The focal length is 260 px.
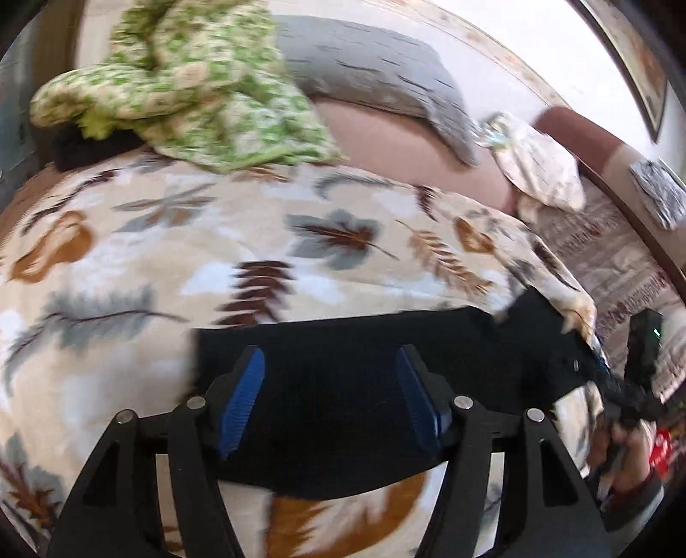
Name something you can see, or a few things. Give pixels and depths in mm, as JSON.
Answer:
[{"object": "smaller light patterned pillow", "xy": [540, 168], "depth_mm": 570}, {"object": "cream blanket", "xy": [171, 257], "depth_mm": 223}]

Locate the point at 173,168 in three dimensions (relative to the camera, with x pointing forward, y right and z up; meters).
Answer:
(0.362, -0.266, 0.190)

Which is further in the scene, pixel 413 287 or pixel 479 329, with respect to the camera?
pixel 413 287

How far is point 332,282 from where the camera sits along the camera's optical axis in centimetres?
28.8

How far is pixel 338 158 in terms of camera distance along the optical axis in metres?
0.502

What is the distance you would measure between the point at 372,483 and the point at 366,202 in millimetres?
412

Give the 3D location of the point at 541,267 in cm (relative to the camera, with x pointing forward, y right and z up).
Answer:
(49.1, 51.8, 3.1)

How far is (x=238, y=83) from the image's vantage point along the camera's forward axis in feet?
1.089

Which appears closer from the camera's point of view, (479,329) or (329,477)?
(329,477)

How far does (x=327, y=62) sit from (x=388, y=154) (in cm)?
26.8

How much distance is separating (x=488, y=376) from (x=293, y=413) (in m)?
0.190

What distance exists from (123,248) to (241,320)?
16.4cm

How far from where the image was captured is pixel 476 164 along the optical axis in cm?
57.5

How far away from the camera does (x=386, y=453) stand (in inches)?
6.12

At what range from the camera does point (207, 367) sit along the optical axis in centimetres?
17.8

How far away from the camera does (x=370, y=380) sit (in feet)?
0.630

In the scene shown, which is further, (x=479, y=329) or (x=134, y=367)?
(x=479, y=329)

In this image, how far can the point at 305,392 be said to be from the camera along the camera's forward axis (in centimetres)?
17.7
